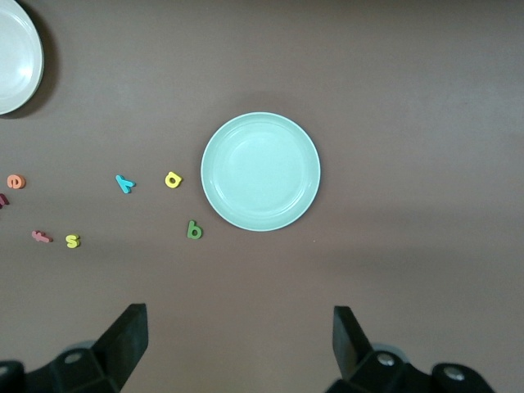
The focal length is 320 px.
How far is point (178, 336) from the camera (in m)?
0.61
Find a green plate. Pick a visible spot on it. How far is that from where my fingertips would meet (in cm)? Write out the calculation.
Where the fingertips would meet: at (243, 313), depth ≈ 16.4 cm
Green plate: at (260, 171), depth ≈ 54.6 cm
Forward = object depth − fingertip depth = 54.6 − 16.4 = 38.2 cm
Right of the fingertips ≈ 0.5 cm
Down from the fingertips ≈ -10.5 cm
Distance = √(forward² + right² + down²) = √(38.2² + 0.5² + (-10.5)²) = 39.6 cm
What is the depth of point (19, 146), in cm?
55.8
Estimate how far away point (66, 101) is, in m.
0.54
